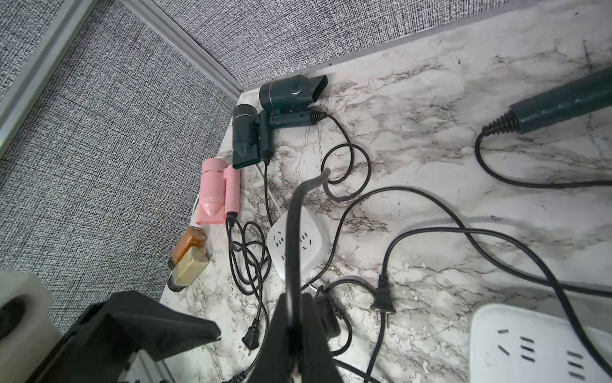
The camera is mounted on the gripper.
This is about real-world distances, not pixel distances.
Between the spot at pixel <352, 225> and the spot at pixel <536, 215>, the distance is 8 in.
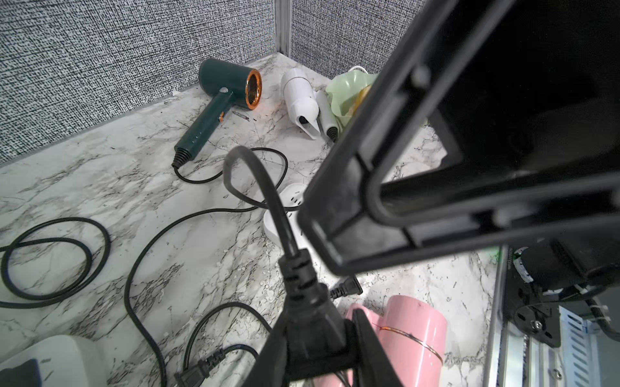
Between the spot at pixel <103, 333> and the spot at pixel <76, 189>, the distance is 8 in.
